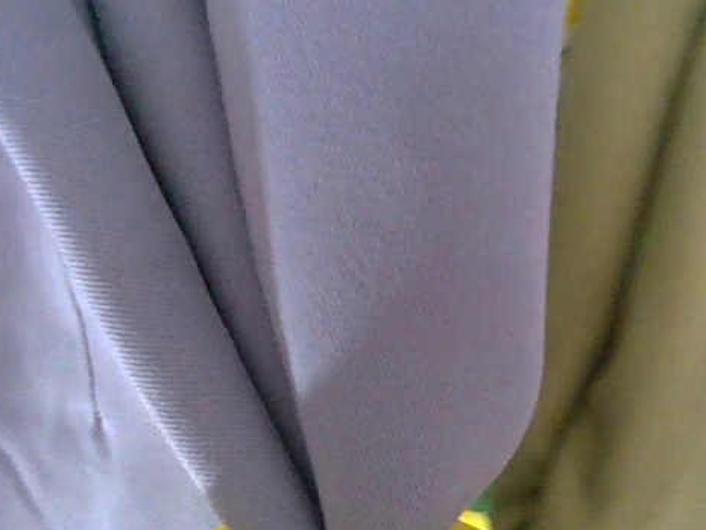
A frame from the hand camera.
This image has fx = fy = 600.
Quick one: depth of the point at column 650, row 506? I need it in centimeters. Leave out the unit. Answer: 13.6
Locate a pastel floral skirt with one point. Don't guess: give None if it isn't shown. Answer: None
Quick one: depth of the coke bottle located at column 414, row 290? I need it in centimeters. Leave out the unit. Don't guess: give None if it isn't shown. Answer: None
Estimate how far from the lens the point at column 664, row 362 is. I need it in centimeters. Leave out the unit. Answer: 13.7
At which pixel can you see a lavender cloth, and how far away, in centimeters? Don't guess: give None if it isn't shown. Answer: column 315, row 243, 5.9cm
